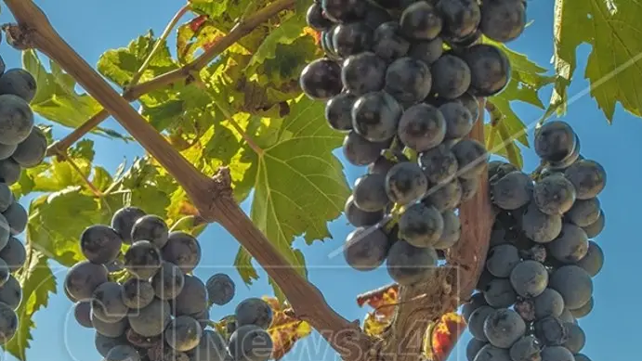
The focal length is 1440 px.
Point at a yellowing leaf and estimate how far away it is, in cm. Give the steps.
Position in the image: (297, 178)
Opposite edges: (296, 265), (304, 101)
Apparent size = sqrt((304 - 296)^2 + (265 - 101)^2) = 164 px
Physical size: about 8.1 cm
Depth = focal length * physical size / apparent size = 1440 * 8.1 / 164 = 71.1 cm
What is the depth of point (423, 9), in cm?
50.6
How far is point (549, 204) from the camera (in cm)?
55.8
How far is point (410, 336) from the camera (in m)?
0.58
